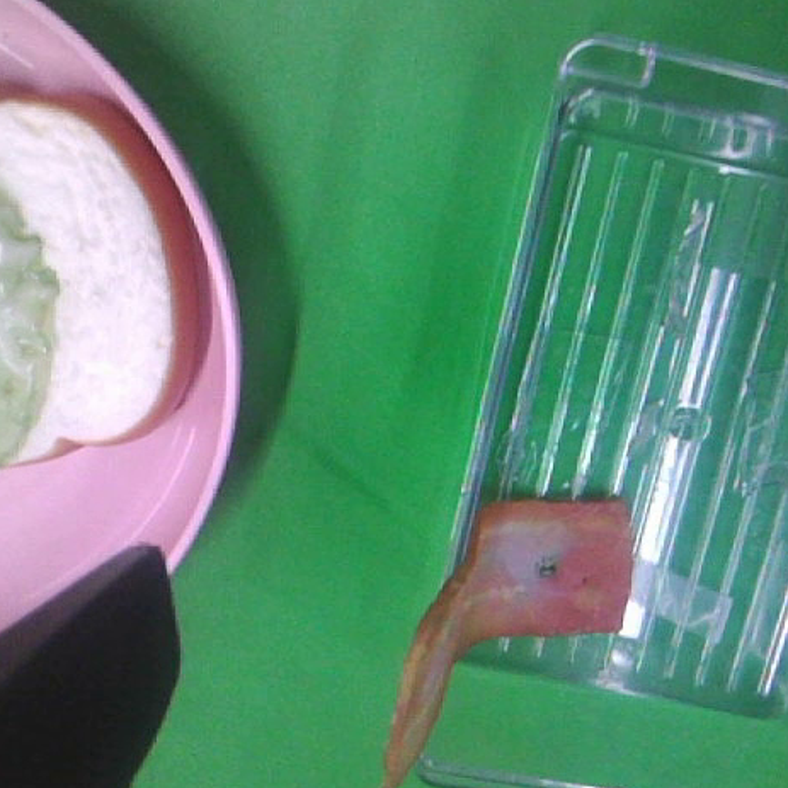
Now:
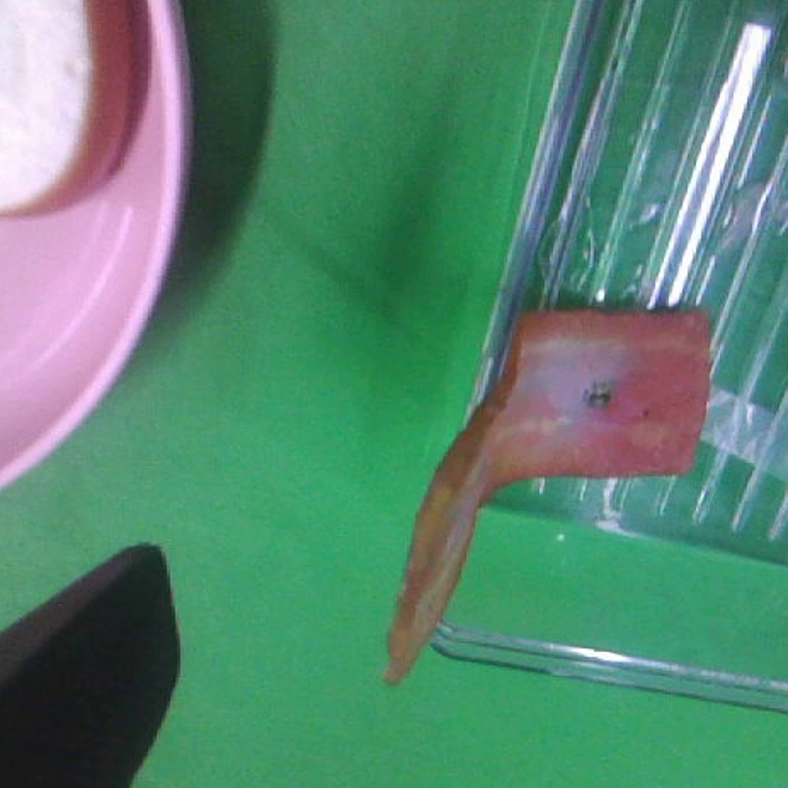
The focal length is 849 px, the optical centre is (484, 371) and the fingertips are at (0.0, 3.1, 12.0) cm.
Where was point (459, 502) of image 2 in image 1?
[434, 653]
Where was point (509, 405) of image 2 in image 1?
[473, 577]
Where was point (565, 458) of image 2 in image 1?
[523, 620]
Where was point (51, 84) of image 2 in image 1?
[144, 353]
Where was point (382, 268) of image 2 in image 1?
[377, 472]
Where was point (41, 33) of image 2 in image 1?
[139, 320]
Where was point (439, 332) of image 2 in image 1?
[422, 521]
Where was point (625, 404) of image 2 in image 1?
[568, 574]
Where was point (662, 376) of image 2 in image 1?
[596, 551]
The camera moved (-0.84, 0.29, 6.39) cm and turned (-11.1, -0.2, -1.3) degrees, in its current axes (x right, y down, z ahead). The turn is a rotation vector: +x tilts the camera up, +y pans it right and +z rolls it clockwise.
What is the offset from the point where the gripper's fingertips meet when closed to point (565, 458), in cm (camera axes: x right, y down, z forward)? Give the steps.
Match in image 1: (523, 620)
Lens distortion: small
With the camera's turn undone = (523, 620) rotated by (11.1, 0.2, 1.3) degrees = (521, 450)
Disparity in x = 521 - 565 = -44 px
Pixels from centre = 521 - 484 = 37 px
Depth = (focal length * move right - pixels from centre * move ahead) / disparity = (849 * (-0.84) - 37 * 6.39) / (-44) = (-713.16 - 236.43) / (-44) = -949.59 / (-44) = 21.6 cm
Right of the camera = (x - centre x) * depth / focal length = (565 - 484) * 21.6 / 849 = 2.1 cm
Down from the camera = (y - centre y) * depth / focal length = (458 - 371) * 21.6 / 849 = 2.2 cm
From the fingertips = (right, down, depth) - fingertips = (2.1, 2.2, 21.6) - (0.0, 3.1, 12.0) = (2.1, -0.9, 9.6) cm
Would the fingertips close on that exact spot? no
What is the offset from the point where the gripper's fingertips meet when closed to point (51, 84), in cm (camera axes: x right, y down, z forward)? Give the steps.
Match in image 1: (144, 353)
Lens distortion: small
With the camera's turn undone = (144, 353) rotated by (11.1, 0.2, 1.3) degrees = (142, 178)
Disparity in y = 178 - 84 = 94 px
Pixels from centre = 178 - 371 = -193 px
Depth = (focal length * move down - pixels from centre * move ahead) / disparity = (849 * 0.29 - (-193) * 6.39) / 94 = (246.21 - (-1233.27)) / 94 = 1479.48 / 94 = 15.7 cm
Right of the camera = (x - centre x) * depth / focal length = (51 - 484) * 15.7 / 849 = -8.0 cm
Down from the camera = (y - centre y) * depth / focal length = (84 - 371) * 15.7 / 849 = -5.3 cm
From the fingertips = (right, down, depth) - fingertips = (-8.0, -5.3, 15.7) - (0.0, 3.1, 12.0) = (-8.0, -8.4, 3.7) cm
Would the fingertips close on that exact spot? no
